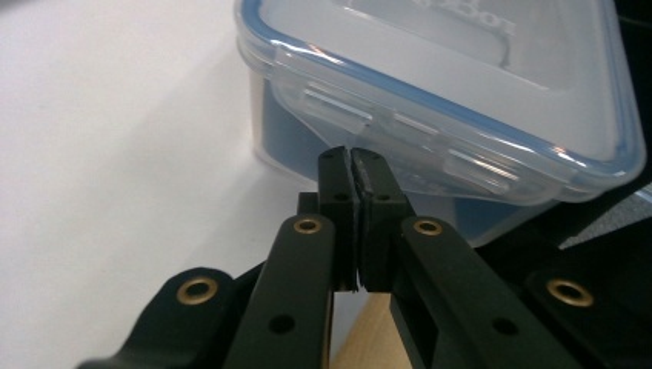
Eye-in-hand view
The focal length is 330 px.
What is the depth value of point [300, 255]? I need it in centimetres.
6.8 cm
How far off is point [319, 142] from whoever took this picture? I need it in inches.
4.3 in
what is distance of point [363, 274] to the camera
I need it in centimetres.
8.5 cm
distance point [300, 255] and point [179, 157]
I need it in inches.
3.9 in
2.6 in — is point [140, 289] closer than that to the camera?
no
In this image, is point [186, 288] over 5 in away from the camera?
no
